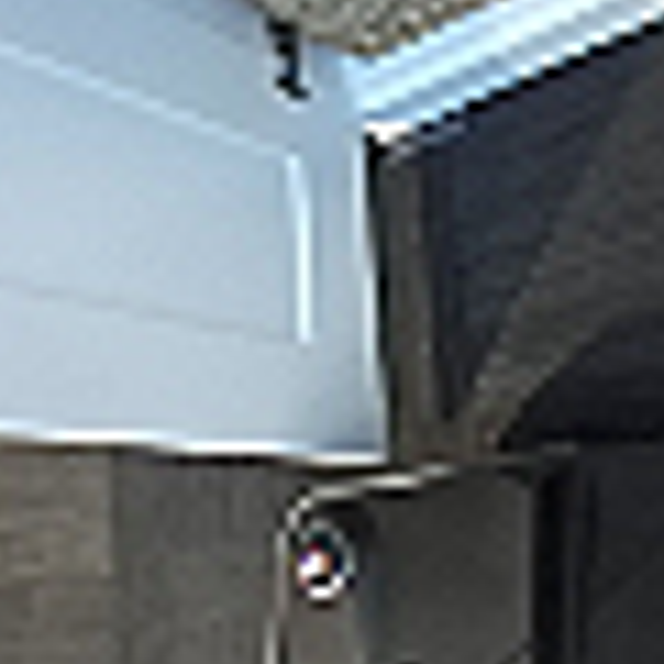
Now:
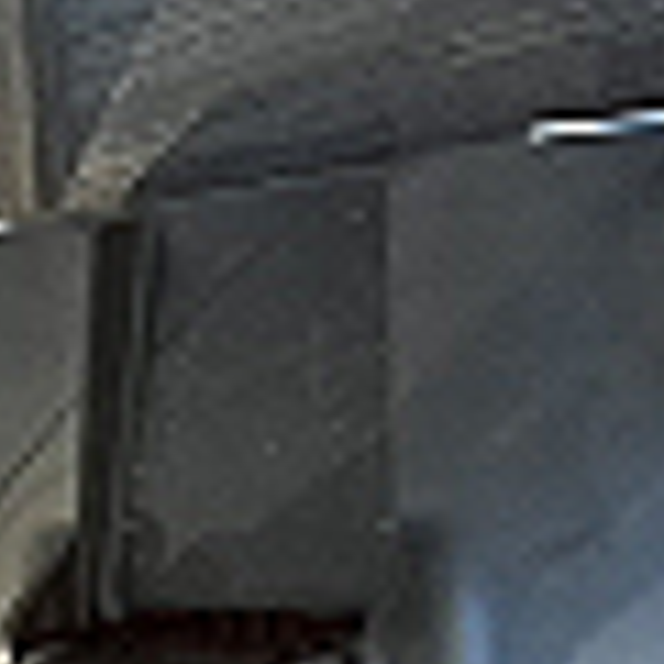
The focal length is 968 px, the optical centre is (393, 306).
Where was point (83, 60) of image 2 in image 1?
[480, 282]
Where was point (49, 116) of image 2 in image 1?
[448, 334]
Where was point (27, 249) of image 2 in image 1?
[471, 494]
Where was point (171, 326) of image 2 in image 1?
[606, 575]
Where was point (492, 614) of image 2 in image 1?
out of view
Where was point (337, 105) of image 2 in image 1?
out of view
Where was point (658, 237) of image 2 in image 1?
out of view
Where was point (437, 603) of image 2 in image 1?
out of view
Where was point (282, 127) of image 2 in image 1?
out of view
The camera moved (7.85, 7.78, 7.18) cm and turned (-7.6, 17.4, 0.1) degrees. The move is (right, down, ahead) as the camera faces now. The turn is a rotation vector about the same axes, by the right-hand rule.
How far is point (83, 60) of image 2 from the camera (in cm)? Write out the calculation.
Same point in image 1: (480, 282)
Lens distortion: small
Without the rotation = (480, 282) rotated by (7.6, -17.4, -0.1) degrees = (181, 150)
Parallax in x = 181 - 83 = 98 px
Pixels from centre = 181 - 393 = -212 px
Depth = (focal length * move right - pixels from centre * move ahead) / parallax = (968 * 7.85 - (-212) * 7.18) / 98 = (7598.8 - (-1522.16)) / 98 = 9120.96 / 98 = 93.1 cm
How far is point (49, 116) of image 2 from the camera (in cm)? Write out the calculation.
Same point in image 1: (448, 334)
Lens distortion: small
Without the rotation = (448, 334) rotated by (7.6, -17.4, -0.1) degrees = (148, 203)
Parallax in x = 148 - 49 = 99 px
Pixels from centre = 148 - 393 = -245 px
Depth = (focal length * move right - pixels from centre * move ahead) / parallax = (968 * 7.85 - (-245) * 7.18) / 99 = (7598.8 - (-1759.1)) / 99 = 9357.9 / 99 = 94.5 cm
